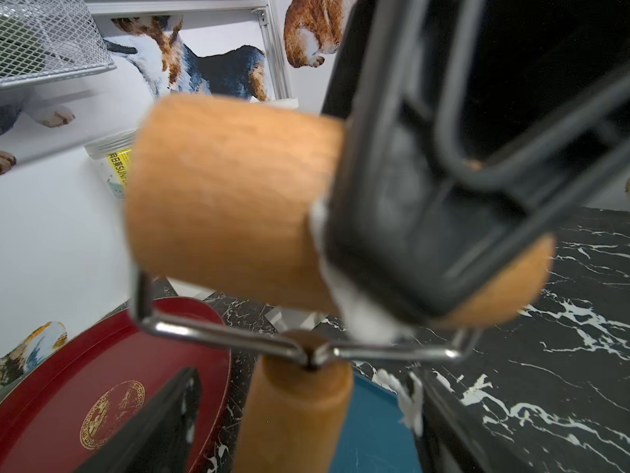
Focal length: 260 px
Determine if the blue tray near [376, 442] is positioned left of the end effector.
[a] No [b] Yes
Answer:
[a] No
How far ahead of the fingertips, along the approach axis, is the blue tray near [376, 442]?
[a] 11 cm [b] 7 cm
Answer:
[b] 7 cm
End effector frame, image vertical: up or down toward the blue tray near [376, 442]?
[a] up [b] down
Answer:
[b] down
